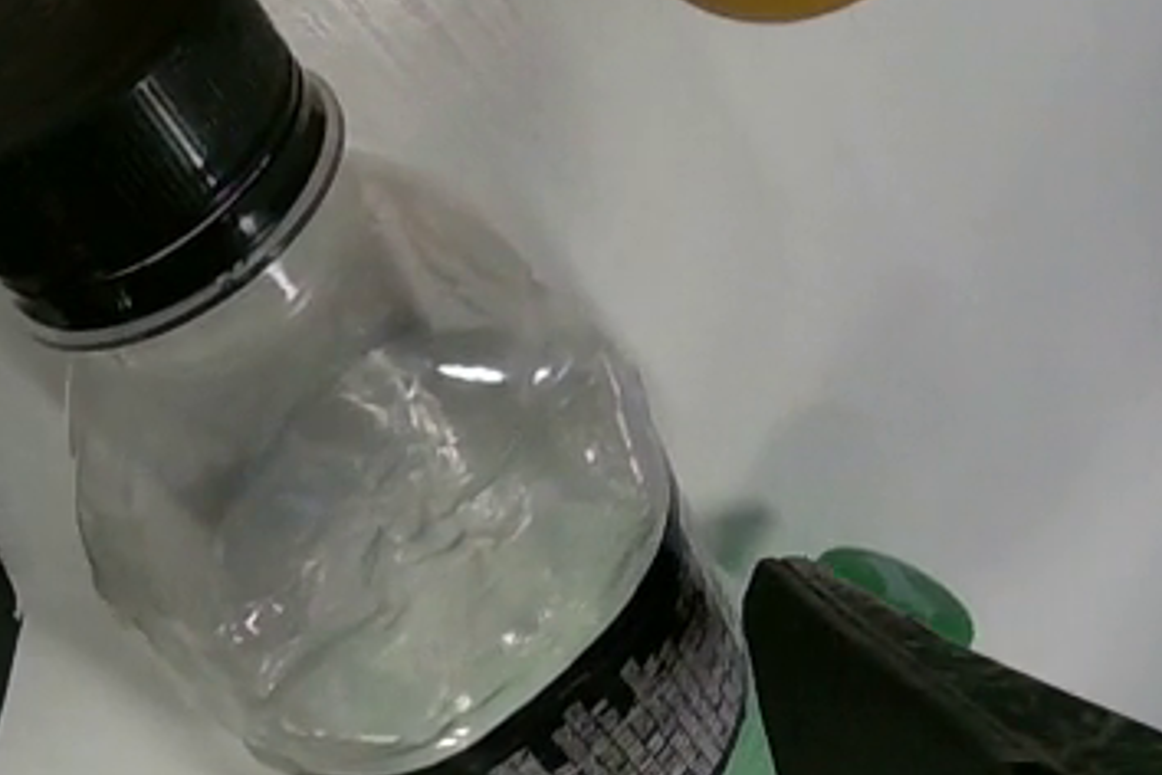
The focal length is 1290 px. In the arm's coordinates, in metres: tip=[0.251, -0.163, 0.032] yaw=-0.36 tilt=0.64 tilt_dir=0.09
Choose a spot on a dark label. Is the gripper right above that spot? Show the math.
Dark label: pixel (615, 756)
Spot straight below the gripper: (372, 578)
Offset right in the picture: about 0.010 m
Offset up in the picture: about -0.008 m
Picture right, in the arm's axes = (cos(yaw), sin(yaw)) = (cos(-0.36), sin(-0.36)) = (0.936, -0.352)
Picture up, in the arm's axes = (-sin(yaw), cos(yaw)) = (0.352, 0.936)
Move = offset right * picture right + offset up * picture up = 0.010 * (0.936, -0.352) + (-0.008) * (0.352, 0.936) = (0.007, -0.011) m
Target = tip + move = (0.251, -0.163) + (0.007, -0.011) = (0.258, -0.174) m
Distance to move = sqrt(0.007^2 + (-0.011)^2) = 0.013 m
Lined up (within 0.02 m)? 0.013 < 0.02, so yes
